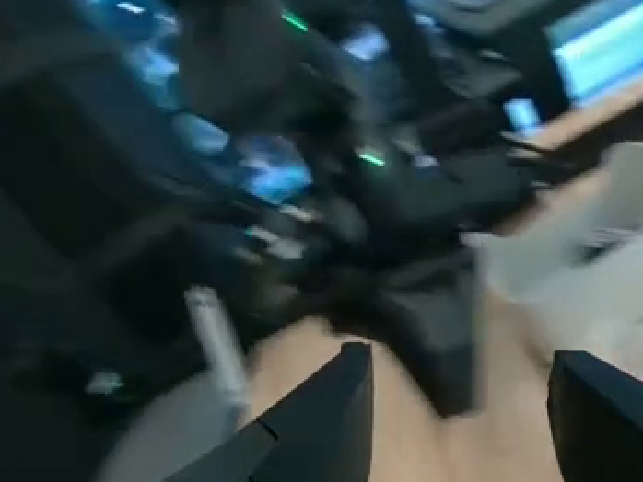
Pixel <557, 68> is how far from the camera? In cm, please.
94.7 centimetres
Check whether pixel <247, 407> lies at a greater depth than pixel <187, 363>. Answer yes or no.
no
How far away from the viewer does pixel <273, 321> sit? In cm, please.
81.0 centimetres
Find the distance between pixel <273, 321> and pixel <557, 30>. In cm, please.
63.6 centimetres
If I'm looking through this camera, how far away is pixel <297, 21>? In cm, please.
26.4 centimetres
